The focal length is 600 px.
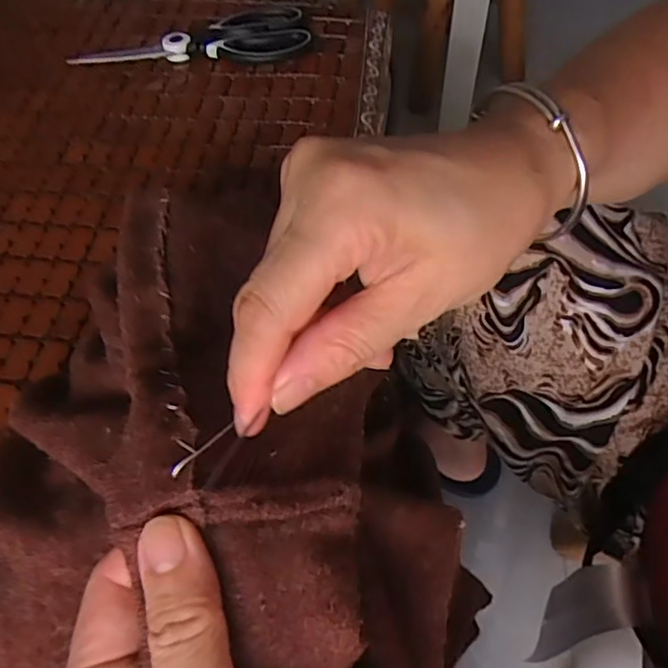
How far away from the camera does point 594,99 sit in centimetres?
22.6

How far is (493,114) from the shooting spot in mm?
214

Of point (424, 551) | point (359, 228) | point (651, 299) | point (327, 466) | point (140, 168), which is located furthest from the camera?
point (140, 168)

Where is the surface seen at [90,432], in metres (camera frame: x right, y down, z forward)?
(-0.098, 0.039, 0.241)

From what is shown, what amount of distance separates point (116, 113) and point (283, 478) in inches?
15.23

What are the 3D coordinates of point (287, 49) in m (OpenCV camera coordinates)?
(-0.038, -0.232, 0.487)

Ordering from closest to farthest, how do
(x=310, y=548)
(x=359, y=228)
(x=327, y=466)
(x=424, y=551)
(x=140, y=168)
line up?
(x=359, y=228) → (x=310, y=548) → (x=327, y=466) → (x=424, y=551) → (x=140, y=168)

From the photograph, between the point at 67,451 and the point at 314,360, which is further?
the point at 67,451

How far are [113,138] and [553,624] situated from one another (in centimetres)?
47.4

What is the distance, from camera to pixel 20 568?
0.22 metres

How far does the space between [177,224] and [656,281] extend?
29.4 centimetres

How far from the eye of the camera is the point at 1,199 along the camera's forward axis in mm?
416

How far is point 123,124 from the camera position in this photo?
0.46 metres

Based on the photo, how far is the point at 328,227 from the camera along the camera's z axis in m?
0.16

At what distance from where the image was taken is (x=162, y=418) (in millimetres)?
189

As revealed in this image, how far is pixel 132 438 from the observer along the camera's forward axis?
184 millimetres

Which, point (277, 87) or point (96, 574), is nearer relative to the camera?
point (96, 574)

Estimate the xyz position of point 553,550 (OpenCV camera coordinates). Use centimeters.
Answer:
(24.8, 24.3, 67.4)

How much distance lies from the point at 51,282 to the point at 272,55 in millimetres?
257

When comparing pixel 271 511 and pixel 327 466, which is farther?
pixel 327 466

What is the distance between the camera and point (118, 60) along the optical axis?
0.49m

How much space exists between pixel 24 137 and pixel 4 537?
1.125 ft

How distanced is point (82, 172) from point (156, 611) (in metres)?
0.35
